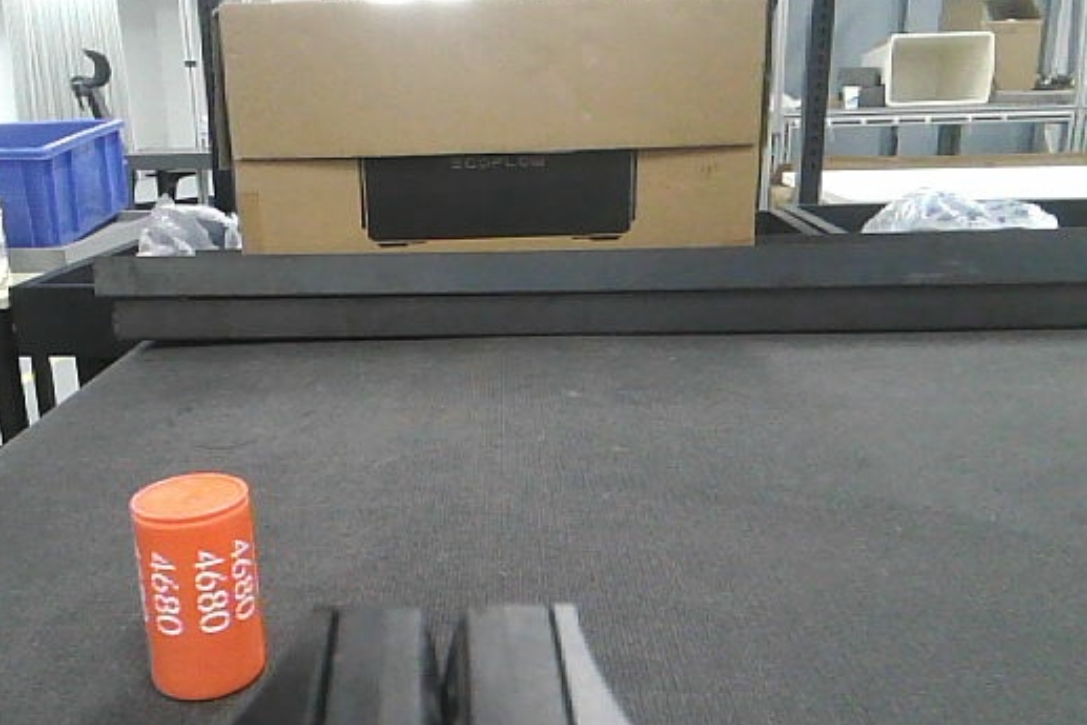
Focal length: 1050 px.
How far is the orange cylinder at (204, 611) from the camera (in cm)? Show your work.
Physical size ~ 8.8 cm
Endpoints: (186, 473), (216, 698)
Size in the image = sqrt((216 - 186)**2 + (698 - 473)**2) = 227 px
Distance = focal length * physical size / size in the image = 1050 * 8.8 / 227 = 40.7 cm
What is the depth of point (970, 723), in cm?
37.5
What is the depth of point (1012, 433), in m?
0.656
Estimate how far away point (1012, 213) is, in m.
1.543
